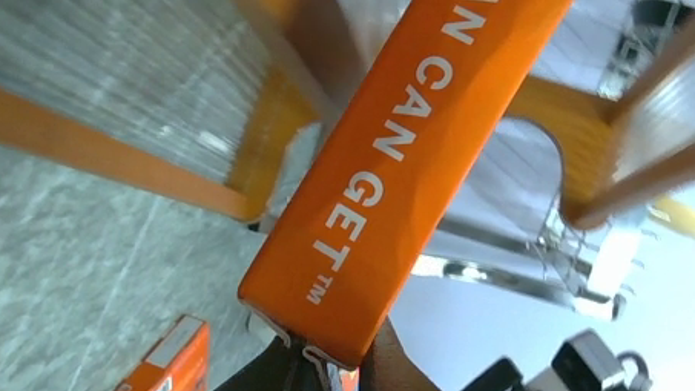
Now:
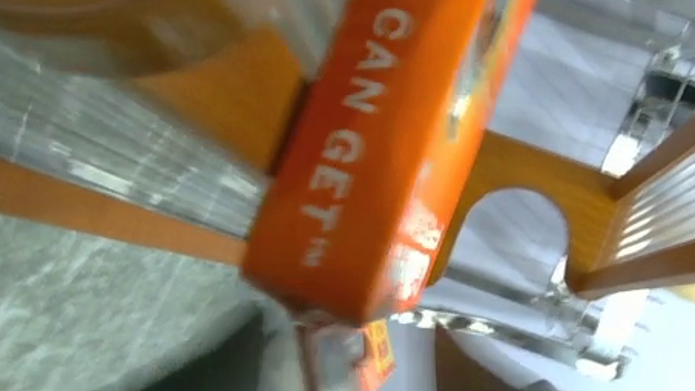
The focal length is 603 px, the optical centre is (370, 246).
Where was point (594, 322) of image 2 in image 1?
[587, 267]
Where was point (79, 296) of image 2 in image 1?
[41, 237]
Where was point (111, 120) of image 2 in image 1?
[62, 34]
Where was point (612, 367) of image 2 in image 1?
[609, 306]
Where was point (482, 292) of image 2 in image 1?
[476, 243]
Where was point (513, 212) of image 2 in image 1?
[502, 160]
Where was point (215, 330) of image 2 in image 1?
[198, 284]
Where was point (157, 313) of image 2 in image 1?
[132, 262]
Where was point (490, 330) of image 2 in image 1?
[482, 275]
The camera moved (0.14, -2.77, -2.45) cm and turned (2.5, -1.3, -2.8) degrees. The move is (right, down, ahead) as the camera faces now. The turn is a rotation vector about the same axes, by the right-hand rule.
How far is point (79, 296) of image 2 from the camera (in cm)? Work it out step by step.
Match in image 1: (41, 237)
Lens distortion: small
Without the rotation = (41, 237) rotated by (-2.5, 1.3, 2.8) degrees = (59, 248)
Shift in y = 248 - 296 = -48 px
Pixels from centre = 248 - 246 = 2 px
Depth = (focal length * move down - pixels from centre * move ahead) / shift = (603 * (-2.77) - 2 * (-2.45)) / (-48) = (-1670.31 - (-4.9)) / (-48) = -1665.41 / (-48) = 34.7 cm
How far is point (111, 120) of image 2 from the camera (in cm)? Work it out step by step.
Match in image 1: (62, 34)
Lens distortion: small
Without the rotation = (62, 34) rotated by (-2.5, 1.3, 2.8) degrees = (93, 51)
Shift in y = 51 - 120 = -69 px
Pixels from centre = 51 - 246 = -195 px
Depth = (focal length * move down - pixels from centre * move ahead) / shift = (603 * (-2.77) - (-195) * (-2.45)) / (-69) = (-1670.31 - 477.75) / (-69) = -2148.06 / (-69) = 31.1 cm
